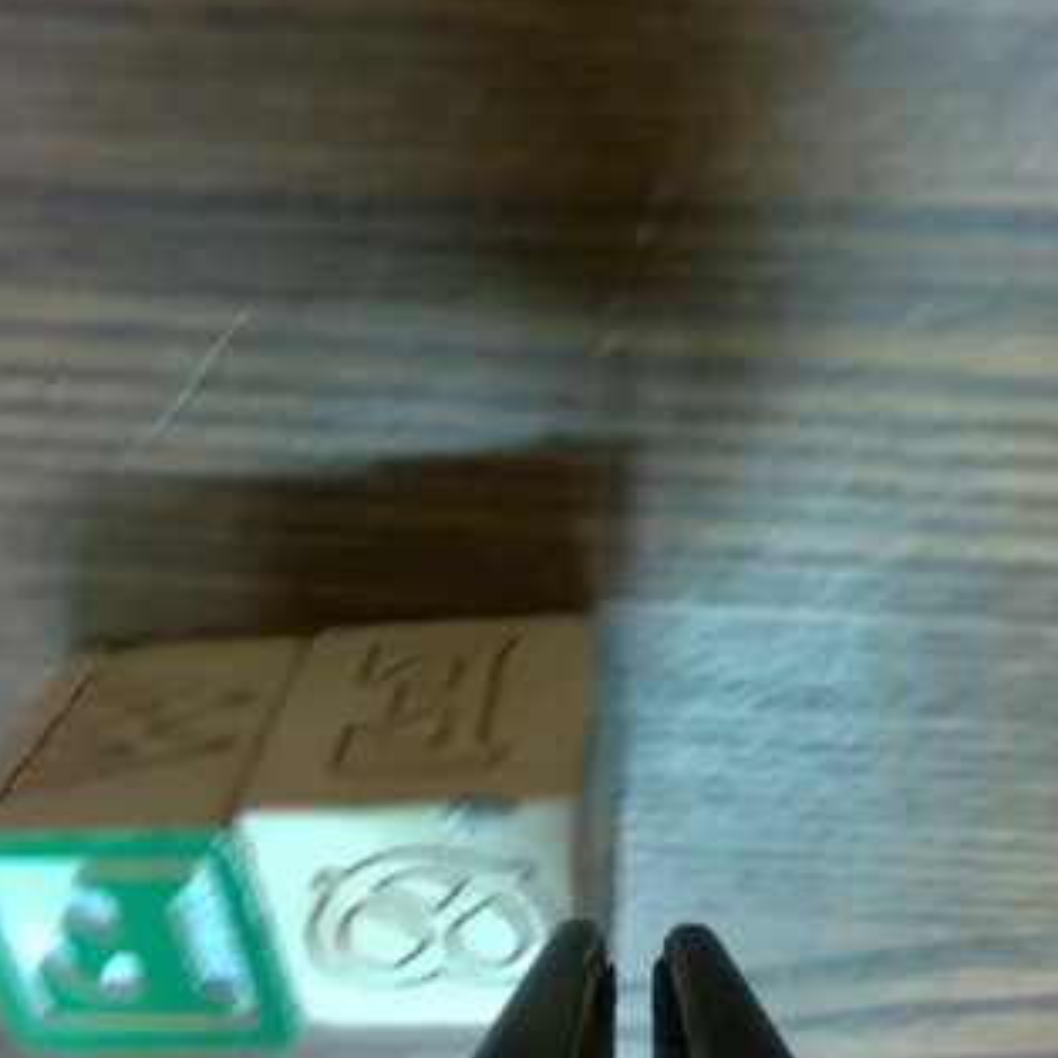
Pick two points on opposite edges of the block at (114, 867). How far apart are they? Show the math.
Physical size ≈ 4.0 cm
Edges: (114, 655), (114, 1049)
Size in the image = 1049 - 655 = 394 px
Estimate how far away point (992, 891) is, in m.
0.14
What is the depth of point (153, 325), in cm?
10.3
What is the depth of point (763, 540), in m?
0.11
